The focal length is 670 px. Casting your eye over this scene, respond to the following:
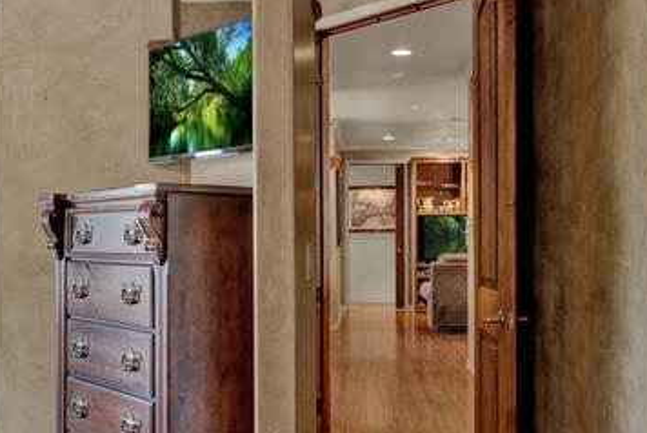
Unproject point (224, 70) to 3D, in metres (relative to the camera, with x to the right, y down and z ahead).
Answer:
(-0.48, -0.71, 3.30)

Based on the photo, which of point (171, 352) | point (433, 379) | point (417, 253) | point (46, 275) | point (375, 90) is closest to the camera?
point (171, 352)

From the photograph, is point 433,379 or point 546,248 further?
point 433,379

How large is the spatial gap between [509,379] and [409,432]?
1.68m

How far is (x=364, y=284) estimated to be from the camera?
38.9 feet

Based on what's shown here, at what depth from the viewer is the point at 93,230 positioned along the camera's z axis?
2.64 metres

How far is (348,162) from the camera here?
37.5 feet

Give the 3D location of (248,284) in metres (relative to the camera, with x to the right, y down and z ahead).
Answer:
(-0.27, 0.25, 2.43)

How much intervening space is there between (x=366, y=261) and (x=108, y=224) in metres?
9.46

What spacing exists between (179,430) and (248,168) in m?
1.54

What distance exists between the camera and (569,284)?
2311 mm

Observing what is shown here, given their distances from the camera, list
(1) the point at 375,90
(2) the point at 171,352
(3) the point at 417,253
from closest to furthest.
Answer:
1. (2) the point at 171,352
2. (1) the point at 375,90
3. (3) the point at 417,253

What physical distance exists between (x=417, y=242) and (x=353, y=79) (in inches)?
203

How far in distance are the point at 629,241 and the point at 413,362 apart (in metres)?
4.85

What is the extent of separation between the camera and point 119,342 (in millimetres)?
2491

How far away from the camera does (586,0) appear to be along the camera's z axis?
2.13m

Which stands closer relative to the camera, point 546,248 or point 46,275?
point 546,248

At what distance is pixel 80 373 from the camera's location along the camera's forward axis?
271 cm

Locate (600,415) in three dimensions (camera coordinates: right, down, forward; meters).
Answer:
(0.85, 0.61, 1.98)

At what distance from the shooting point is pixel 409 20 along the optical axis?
495cm

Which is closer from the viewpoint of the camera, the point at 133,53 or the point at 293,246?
the point at 293,246

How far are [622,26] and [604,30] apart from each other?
0.14m

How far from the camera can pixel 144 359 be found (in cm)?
236
